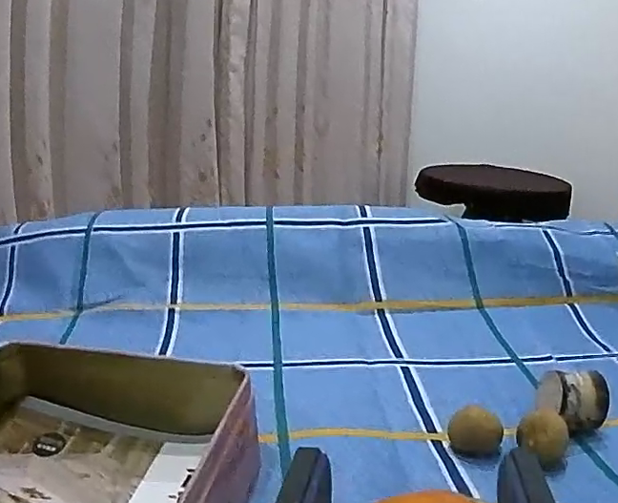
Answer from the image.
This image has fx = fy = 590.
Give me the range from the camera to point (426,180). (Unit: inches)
86
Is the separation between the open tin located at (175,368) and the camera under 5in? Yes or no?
no
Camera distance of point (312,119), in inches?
80
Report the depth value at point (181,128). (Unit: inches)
58
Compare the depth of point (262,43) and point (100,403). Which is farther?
point (262,43)
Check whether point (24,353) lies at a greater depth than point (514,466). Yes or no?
yes
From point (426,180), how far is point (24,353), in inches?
79
